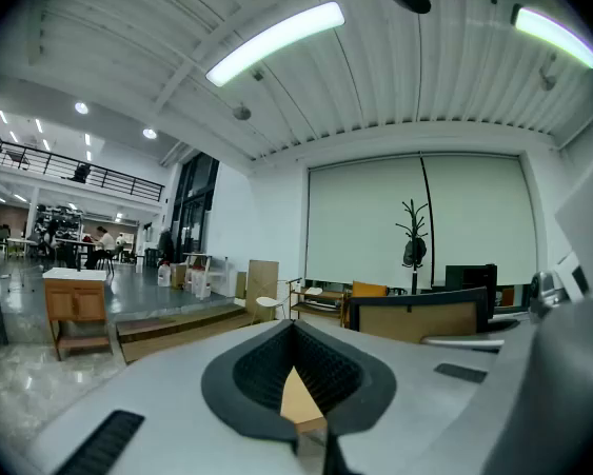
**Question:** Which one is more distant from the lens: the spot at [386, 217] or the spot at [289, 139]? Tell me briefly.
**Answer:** Looks like the spot at [289, 139].

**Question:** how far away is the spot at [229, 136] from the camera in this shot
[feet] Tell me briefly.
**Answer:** Depth: 7.3ft.

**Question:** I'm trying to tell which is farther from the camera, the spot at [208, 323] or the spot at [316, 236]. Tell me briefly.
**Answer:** It's the spot at [316, 236].

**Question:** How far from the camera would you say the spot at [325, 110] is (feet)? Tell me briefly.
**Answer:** Maybe 5.8ft.

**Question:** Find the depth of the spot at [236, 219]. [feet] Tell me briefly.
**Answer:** Looks like 10.1ft.

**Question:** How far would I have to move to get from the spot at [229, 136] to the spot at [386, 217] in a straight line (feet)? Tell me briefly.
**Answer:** roughly 8.8ft

